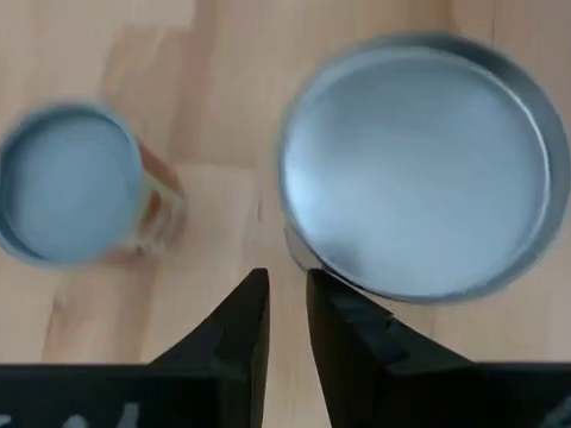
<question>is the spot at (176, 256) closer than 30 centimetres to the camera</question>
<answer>yep</answer>
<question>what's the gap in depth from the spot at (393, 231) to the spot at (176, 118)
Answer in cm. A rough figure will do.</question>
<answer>10 centimetres</answer>
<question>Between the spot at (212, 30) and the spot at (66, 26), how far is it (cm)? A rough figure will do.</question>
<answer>9 centimetres</answer>
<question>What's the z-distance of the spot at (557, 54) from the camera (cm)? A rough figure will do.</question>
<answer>20 centimetres</answer>
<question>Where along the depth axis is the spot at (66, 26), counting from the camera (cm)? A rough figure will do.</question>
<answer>21 centimetres</answer>
